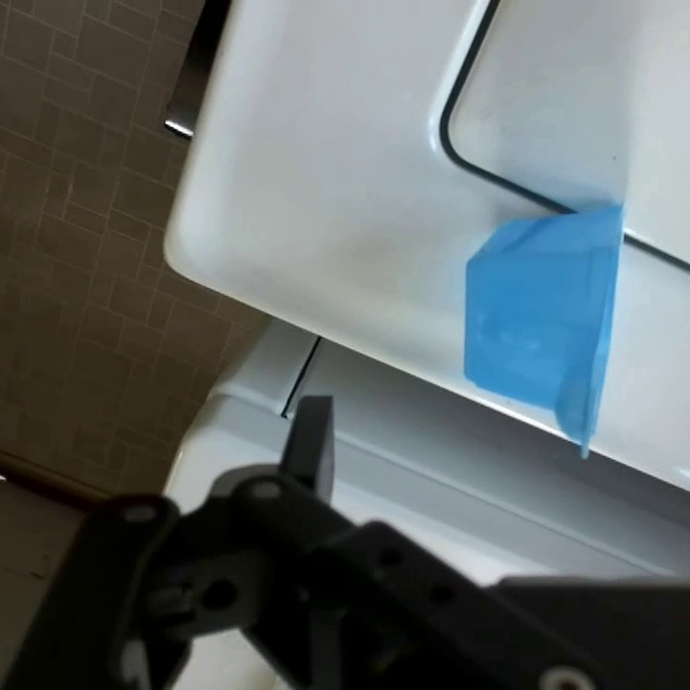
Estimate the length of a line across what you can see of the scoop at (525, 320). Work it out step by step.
Actual span ~ 4.6 cm
Edge pixels: (465, 313), (611, 331)
Span in pixels = sqrt((611 - 465)**2 + (331 - 313)**2) = 147 px
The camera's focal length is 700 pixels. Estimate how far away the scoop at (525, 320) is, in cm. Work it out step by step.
Depth = focal length * actual span / span in pixels = 700 * 4.6 / 147 = 21.9 cm
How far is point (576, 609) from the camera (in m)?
0.091
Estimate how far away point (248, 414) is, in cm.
34.0
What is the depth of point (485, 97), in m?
0.254
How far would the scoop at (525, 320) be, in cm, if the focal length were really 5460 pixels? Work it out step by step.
Depth = focal length * actual span / span in pixels = 5460 * 4.6 / 147 = 170.9 cm
